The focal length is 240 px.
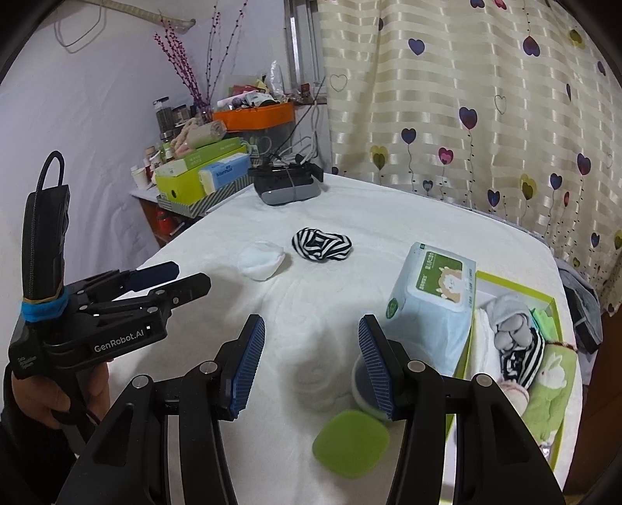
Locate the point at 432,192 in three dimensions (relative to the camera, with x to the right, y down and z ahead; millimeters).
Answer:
(367, -203, 631)

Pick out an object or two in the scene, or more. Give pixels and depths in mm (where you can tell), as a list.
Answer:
- rabbit-print cloth [552,385]
- green lid [352,443]: 126 mm
- green box [556,311]
- wipes pack [432,295]: 202 mm

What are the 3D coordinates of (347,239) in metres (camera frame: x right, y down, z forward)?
(0.056, -0.030, 0.350)

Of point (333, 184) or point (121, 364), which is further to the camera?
point (333, 184)

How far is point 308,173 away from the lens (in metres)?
0.506

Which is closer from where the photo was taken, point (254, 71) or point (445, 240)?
point (445, 240)

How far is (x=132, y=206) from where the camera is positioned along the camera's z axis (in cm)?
91.3

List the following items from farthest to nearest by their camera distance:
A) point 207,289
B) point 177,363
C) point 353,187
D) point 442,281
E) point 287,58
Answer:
point 287,58 > point 353,187 > point 177,363 > point 442,281 > point 207,289

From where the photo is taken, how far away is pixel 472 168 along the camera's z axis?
21.26 inches

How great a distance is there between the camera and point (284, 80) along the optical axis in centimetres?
70.2

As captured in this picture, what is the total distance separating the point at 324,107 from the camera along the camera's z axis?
28.02 inches

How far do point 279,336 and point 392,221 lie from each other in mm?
297

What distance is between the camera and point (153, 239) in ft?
3.520

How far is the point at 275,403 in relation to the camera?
0.671 feet

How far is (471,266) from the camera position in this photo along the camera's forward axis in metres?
0.247

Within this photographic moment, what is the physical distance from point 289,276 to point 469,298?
0.777ft

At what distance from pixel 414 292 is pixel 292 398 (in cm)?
15.7

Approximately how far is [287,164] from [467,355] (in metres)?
0.488
